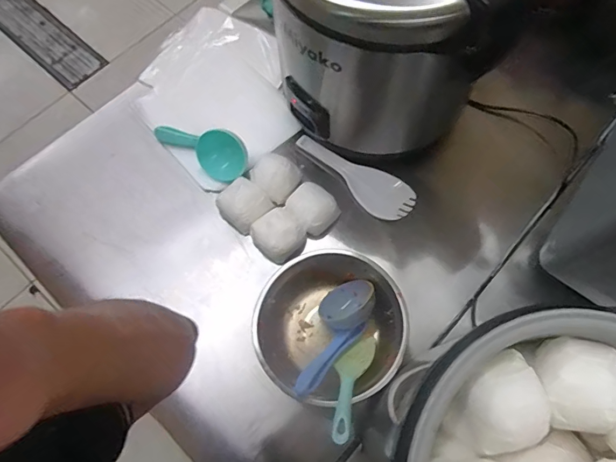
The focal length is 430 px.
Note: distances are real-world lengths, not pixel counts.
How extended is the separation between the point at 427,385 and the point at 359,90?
1.693ft

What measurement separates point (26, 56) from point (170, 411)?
2025 mm

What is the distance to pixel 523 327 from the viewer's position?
397 mm

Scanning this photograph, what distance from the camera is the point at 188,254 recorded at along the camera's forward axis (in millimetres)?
821

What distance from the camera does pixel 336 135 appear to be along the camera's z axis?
809mm

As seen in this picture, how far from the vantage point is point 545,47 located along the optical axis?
39.17 inches

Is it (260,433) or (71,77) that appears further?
(71,77)

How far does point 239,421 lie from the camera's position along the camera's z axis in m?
0.691

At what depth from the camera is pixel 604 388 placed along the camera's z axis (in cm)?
38.3

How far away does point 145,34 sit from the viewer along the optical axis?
7.112 feet

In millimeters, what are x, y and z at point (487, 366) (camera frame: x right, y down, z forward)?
(178, 134, 413)

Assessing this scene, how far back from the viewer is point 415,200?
79.1cm

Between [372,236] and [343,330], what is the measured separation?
0.196 metres

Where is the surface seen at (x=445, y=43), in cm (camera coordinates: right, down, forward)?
(18.0, -24.6, 55.3)

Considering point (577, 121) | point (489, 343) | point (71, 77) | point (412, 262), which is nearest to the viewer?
point (489, 343)

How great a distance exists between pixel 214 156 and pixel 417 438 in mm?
621

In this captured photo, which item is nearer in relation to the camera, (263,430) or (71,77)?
(263,430)

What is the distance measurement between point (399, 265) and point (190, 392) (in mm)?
413

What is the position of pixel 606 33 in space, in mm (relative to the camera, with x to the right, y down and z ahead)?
(683, -452, 939)

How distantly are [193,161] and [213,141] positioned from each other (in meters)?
0.067

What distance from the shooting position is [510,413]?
0.393 meters

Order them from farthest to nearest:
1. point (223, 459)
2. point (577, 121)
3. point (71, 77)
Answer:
point (71, 77), point (577, 121), point (223, 459)

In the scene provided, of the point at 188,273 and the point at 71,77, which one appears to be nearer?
the point at 188,273
